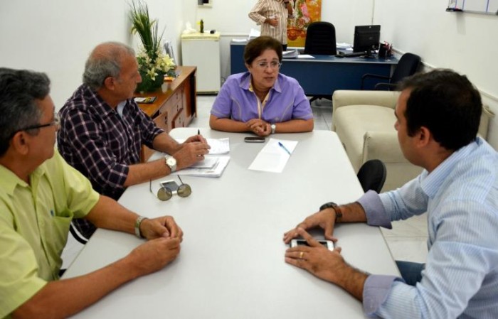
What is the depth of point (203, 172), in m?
1.987
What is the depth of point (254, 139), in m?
2.396
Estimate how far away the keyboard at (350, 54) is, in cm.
572.3
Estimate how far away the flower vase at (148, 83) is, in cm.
373.5
